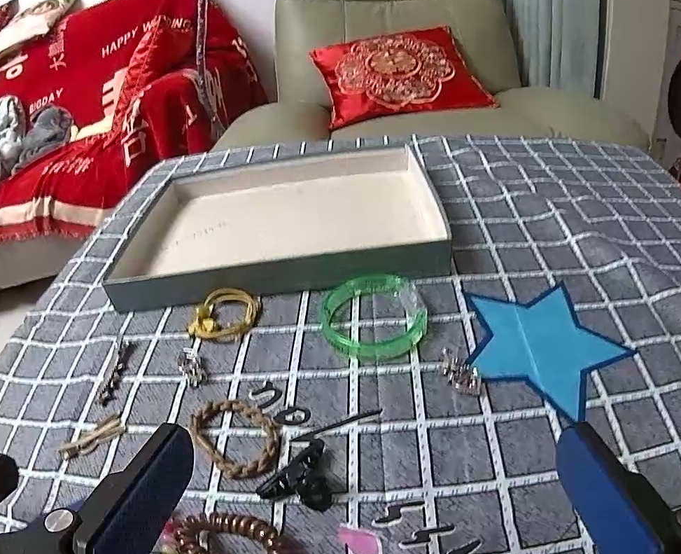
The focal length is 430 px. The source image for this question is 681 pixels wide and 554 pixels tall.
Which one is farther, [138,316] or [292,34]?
[292,34]

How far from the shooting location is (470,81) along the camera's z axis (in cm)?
101.0

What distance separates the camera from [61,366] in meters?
0.306

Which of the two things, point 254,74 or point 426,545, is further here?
point 254,74

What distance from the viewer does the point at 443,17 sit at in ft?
3.824

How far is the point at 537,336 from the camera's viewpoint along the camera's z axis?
272 mm

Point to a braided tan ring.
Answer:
(237, 436)

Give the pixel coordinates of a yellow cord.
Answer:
(227, 314)

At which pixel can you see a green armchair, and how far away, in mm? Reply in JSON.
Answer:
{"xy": [391, 44], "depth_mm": 1061}

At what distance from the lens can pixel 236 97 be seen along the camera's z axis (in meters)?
1.411

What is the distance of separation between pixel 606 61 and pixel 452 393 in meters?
1.288

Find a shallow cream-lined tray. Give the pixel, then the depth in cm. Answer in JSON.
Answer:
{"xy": [300, 219], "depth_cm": 42.4}

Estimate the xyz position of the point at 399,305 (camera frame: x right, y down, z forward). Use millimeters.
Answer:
(44, 20, 314)

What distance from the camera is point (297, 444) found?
23.0 centimetres

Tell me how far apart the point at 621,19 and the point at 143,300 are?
1.407 metres

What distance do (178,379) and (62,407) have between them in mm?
105

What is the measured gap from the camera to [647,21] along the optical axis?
90.8 centimetres

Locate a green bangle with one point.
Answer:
(374, 317)

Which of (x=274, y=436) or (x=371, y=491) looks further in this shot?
(x=274, y=436)

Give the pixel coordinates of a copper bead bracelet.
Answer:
[237,552]

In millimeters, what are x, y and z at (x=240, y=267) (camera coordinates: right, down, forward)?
(-75, -7, 319)

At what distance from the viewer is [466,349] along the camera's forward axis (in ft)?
0.890

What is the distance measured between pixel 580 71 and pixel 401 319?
1205 mm
